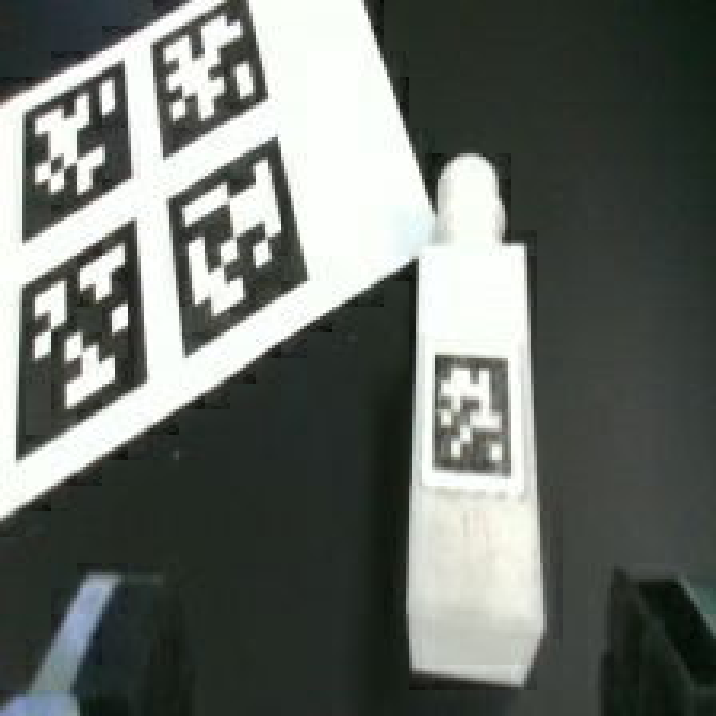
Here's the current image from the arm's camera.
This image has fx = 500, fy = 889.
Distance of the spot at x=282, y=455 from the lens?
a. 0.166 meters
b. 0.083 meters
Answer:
a. 0.166 meters
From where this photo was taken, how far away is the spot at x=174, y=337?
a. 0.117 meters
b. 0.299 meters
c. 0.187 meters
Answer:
c. 0.187 meters
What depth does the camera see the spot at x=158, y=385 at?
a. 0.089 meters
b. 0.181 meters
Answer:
b. 0.181 meters
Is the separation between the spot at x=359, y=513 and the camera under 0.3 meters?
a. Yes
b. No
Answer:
a. Yes
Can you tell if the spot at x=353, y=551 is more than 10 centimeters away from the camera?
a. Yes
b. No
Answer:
a. Yes
